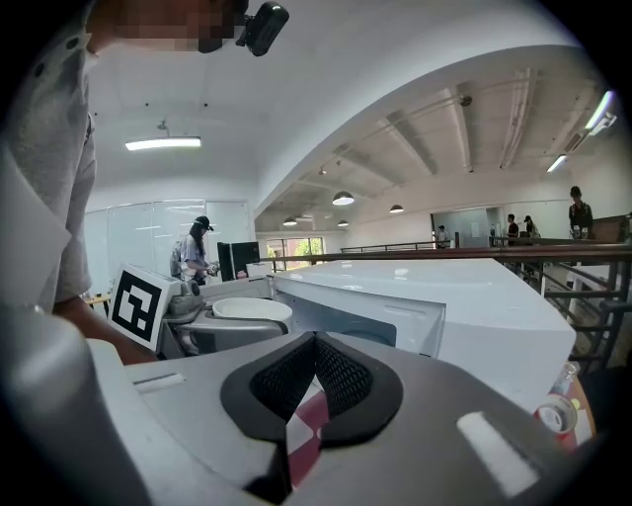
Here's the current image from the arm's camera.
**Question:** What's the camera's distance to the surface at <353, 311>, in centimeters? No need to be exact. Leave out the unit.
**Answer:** 17

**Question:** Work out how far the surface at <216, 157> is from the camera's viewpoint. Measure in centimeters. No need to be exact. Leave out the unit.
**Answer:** 266

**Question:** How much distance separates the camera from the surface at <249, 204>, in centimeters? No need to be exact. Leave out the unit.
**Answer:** 321

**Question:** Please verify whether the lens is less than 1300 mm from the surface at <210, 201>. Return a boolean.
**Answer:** false

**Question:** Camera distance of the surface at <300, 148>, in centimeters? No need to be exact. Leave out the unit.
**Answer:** 162

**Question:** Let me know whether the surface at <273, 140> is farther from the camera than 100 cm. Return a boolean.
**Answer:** true

